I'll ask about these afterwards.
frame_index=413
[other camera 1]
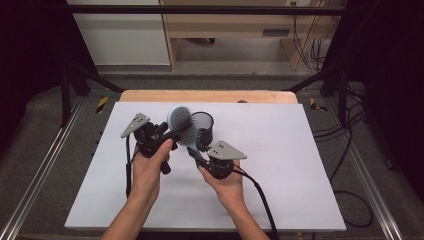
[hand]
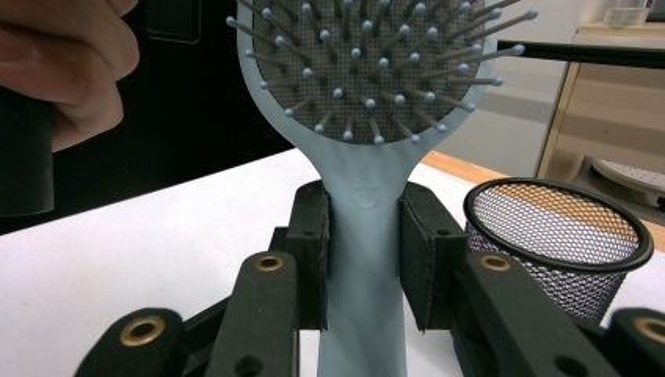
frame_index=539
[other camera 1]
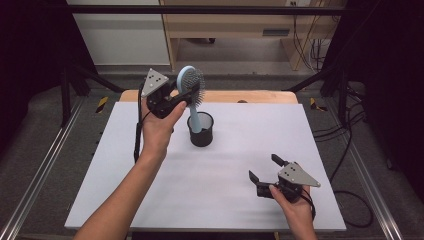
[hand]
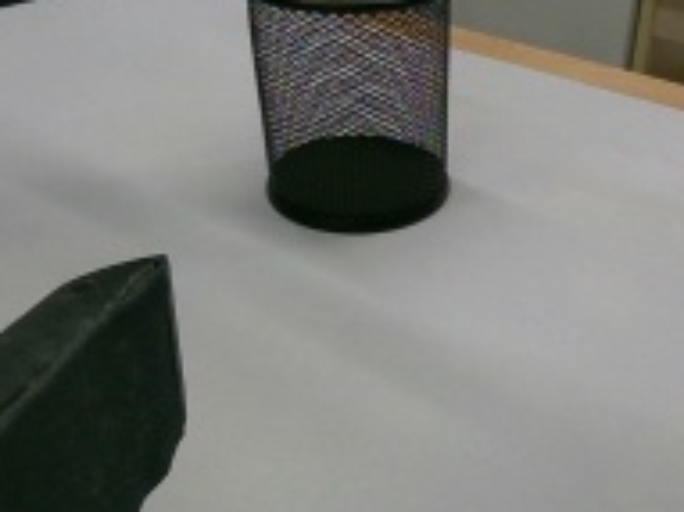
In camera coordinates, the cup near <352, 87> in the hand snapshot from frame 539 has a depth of 29.4 centimeters.
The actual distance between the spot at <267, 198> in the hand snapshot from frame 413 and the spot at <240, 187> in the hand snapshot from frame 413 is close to 4.8 centimeters.
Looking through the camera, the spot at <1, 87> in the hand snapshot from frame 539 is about 47.2 centimeters away.
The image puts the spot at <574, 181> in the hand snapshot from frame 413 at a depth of 169.5 centimeters.
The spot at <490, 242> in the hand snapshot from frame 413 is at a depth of 17.6 centimeters.
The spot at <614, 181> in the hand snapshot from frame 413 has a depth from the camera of 168.8 centimeters.
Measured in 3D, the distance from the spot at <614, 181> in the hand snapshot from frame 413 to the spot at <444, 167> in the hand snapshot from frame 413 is 170.4 centimeters.
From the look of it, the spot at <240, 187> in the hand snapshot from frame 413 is 43.2 centimeters from the camera.
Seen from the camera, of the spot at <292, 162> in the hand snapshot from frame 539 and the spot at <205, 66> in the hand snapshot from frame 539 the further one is the spot at <205, 66> in the hand snapshot from frame 539.
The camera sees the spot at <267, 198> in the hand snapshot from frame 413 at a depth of 40.7 centimeters.
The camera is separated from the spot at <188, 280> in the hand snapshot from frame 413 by 28.7 centimeters.
